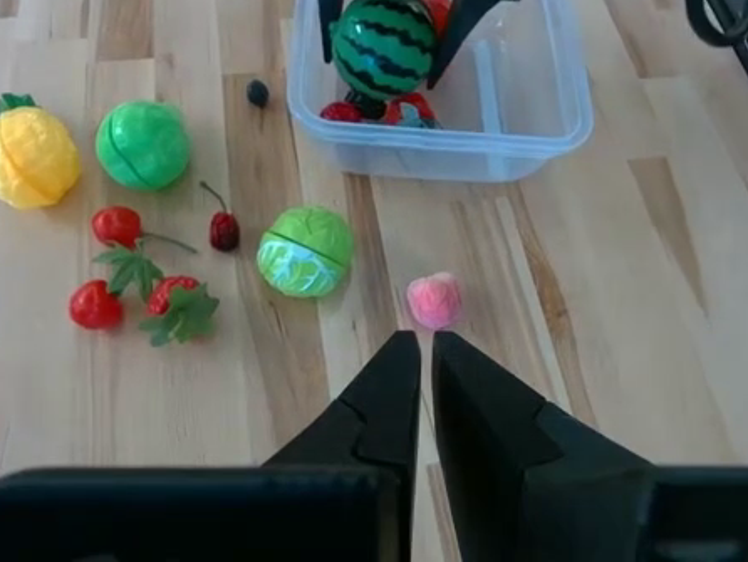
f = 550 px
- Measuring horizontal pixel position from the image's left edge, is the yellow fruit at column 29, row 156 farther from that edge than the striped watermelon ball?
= no
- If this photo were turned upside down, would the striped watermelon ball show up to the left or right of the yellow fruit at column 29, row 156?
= left
